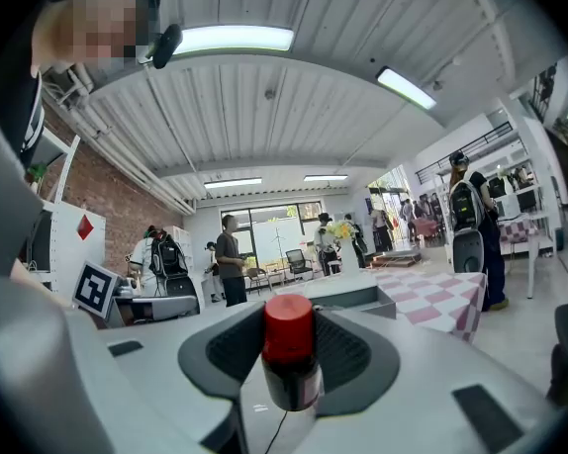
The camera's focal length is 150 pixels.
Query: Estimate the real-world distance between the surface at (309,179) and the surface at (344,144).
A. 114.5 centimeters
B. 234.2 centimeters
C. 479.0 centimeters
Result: A. 114.5 centimeters
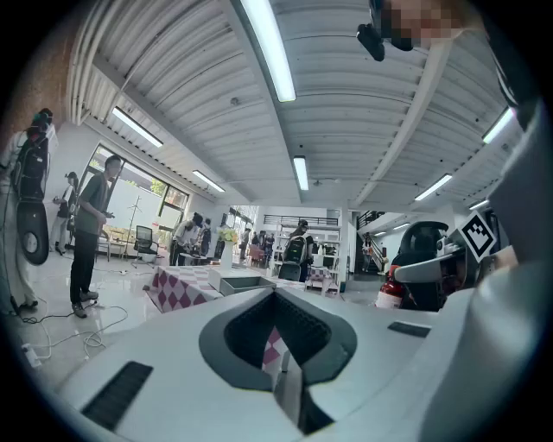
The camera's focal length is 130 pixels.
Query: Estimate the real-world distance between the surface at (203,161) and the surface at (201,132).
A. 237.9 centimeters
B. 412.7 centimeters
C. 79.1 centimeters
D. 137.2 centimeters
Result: C. 79.1 centimeters
